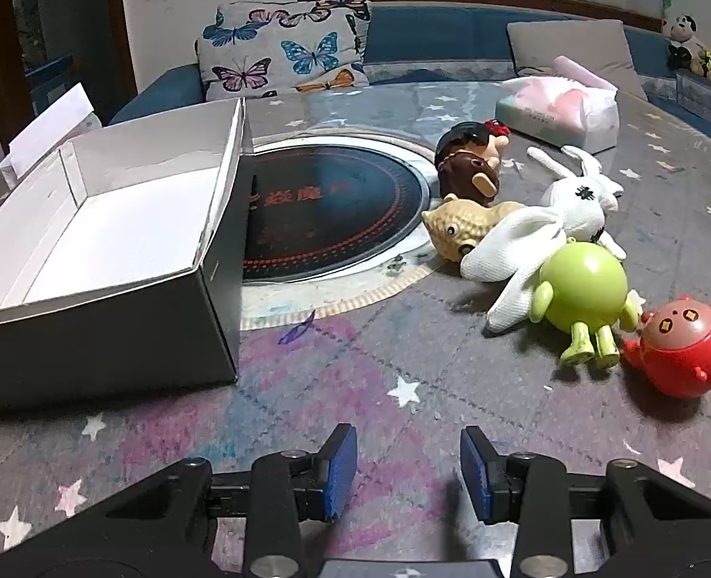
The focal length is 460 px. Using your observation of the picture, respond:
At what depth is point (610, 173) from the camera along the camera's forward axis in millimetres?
400

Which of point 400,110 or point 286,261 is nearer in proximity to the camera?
point 286,261

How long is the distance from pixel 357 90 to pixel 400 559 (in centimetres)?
63.3

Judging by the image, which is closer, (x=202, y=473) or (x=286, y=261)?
(x=202, y=473)

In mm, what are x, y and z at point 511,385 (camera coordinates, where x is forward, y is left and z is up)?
(215, -77, -47)

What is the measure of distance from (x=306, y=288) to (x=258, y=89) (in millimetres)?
1492

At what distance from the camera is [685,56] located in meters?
1.718

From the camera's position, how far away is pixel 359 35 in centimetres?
162.2

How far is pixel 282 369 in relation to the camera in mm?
235

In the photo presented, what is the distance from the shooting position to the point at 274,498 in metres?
0.080

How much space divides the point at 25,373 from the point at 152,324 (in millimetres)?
89

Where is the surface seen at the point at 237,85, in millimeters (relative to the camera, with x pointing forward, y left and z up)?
(1551, 448, 748)

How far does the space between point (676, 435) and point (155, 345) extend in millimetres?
255

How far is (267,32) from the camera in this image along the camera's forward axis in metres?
1.534

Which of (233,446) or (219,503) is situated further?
(233,446)

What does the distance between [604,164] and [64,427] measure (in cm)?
51.2

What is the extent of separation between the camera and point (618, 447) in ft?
0.586

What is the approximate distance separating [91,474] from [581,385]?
0.823 ft

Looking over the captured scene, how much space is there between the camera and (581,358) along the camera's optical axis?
0.678 ft

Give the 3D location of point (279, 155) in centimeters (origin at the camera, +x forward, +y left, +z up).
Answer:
(47.0, 8.2, 14.1)

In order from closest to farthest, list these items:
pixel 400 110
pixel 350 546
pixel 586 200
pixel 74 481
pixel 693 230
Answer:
pixel 350 546
pixel 74 481
pixel 586 200
pixel 693 230
pixel 400 110

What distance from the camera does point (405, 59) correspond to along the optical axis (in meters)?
1.831

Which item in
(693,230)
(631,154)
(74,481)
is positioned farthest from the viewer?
(631,154)
